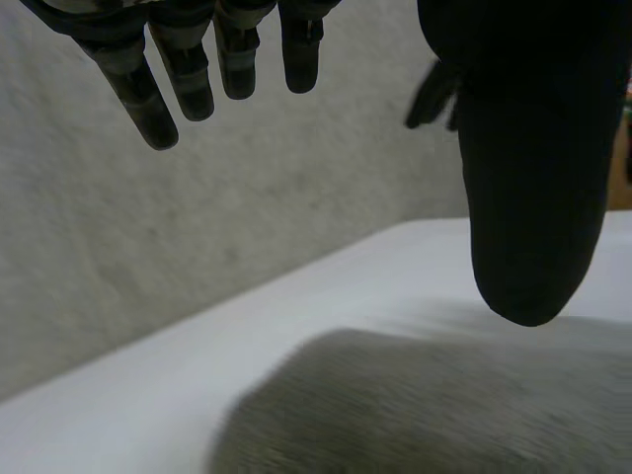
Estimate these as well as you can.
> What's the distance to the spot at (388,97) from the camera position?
89.3 centimetres.
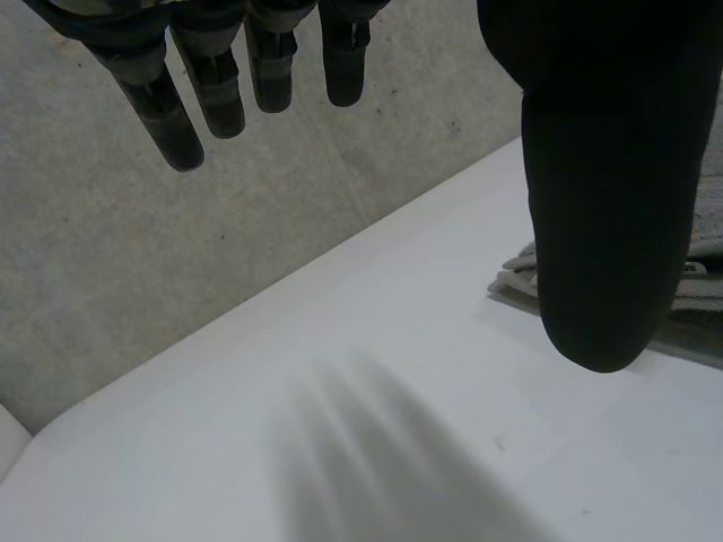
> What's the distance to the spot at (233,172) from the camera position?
64.0 centimetres.
